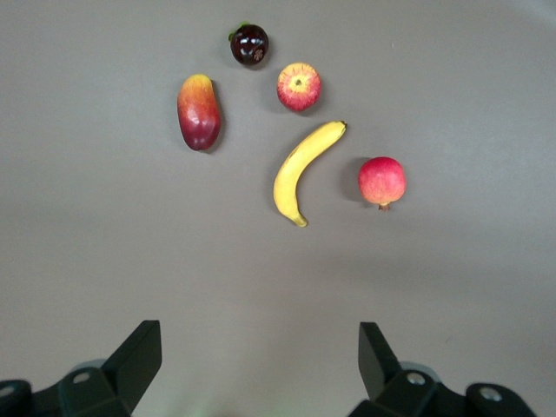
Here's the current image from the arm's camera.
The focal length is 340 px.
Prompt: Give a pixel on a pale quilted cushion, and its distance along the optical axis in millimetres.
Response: No pale quilted cushion visible.

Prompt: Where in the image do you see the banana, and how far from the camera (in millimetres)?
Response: (291, 175), 560 mm

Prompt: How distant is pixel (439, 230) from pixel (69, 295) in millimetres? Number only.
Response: 709

